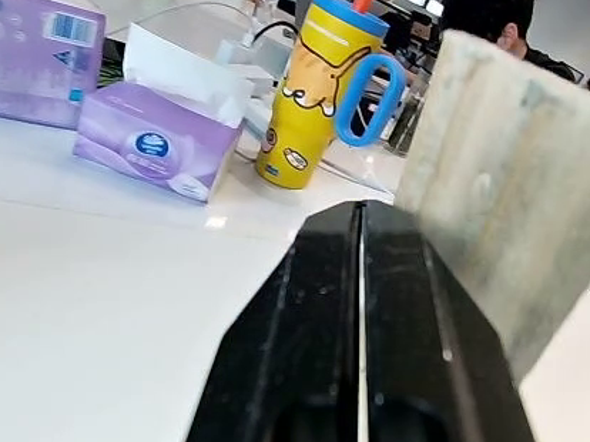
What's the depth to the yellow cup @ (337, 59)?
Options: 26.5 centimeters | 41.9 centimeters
41.9 centimeters
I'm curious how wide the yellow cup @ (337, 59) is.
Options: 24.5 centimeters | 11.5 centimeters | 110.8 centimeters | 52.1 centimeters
11.5 centimeters
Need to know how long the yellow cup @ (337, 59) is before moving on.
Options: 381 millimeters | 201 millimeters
201 millimeters
